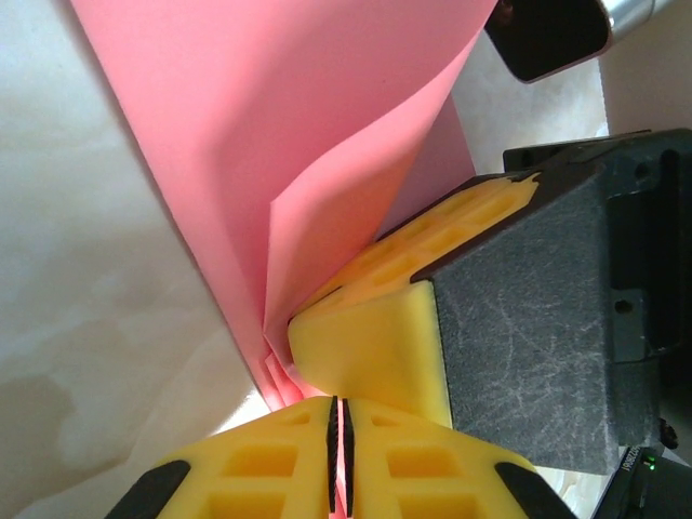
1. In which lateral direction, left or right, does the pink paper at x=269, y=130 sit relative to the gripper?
left
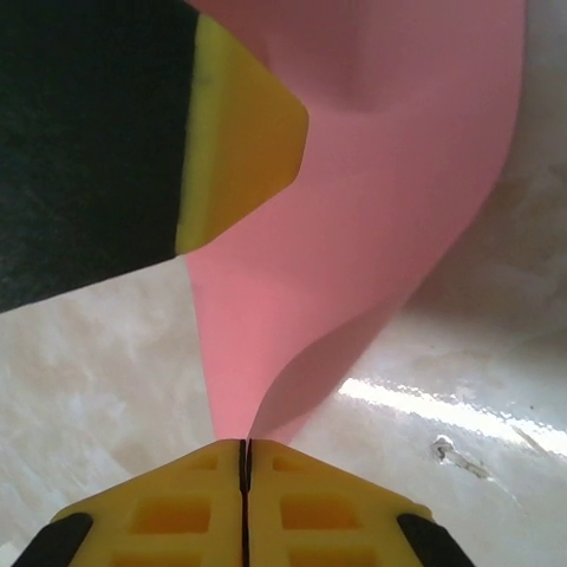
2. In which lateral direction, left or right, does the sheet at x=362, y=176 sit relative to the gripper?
right
